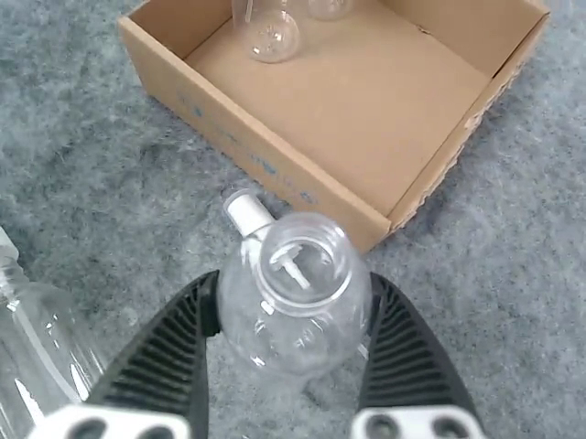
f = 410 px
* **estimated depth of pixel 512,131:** 25.1 cm.
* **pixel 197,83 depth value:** 17.7 cm.
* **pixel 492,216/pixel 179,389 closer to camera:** Pixel 179,389.
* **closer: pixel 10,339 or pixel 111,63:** Pixel 10,339.
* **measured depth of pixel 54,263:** 20.3 cm.
